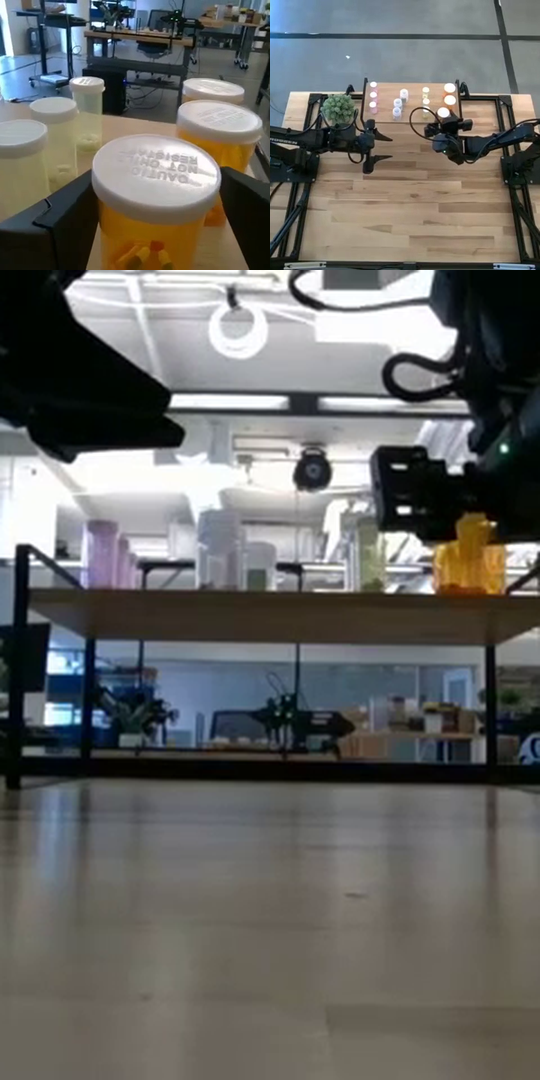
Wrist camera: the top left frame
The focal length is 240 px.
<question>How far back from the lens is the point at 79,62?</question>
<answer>11.3 feet</answer>
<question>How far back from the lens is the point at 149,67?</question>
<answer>8.8 feet</answer>
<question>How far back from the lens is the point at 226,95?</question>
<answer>0.5 feet</answer>
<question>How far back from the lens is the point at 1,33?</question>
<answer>14.7 feet</answer>
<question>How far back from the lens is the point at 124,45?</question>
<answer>11.2 feet</answer>
